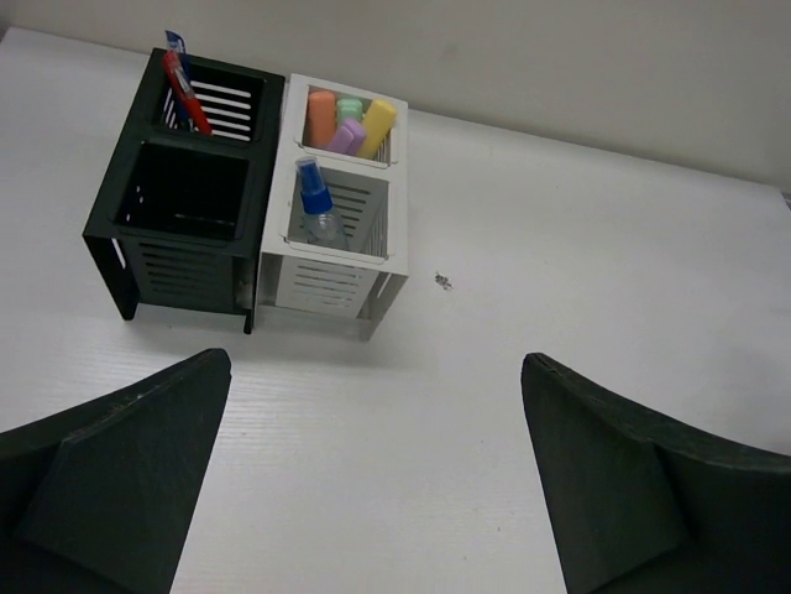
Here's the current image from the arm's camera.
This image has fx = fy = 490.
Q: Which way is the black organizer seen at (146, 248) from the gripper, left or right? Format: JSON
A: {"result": "left"}
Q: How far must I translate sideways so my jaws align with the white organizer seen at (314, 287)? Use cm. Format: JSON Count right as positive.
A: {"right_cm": -5.6}
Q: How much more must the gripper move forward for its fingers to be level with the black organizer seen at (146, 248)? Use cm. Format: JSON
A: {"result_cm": 15.0}
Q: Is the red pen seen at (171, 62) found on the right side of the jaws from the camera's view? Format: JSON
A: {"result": false}
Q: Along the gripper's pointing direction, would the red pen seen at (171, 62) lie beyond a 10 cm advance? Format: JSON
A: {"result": true}
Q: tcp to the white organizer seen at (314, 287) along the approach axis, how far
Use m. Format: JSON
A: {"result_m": 0.173}
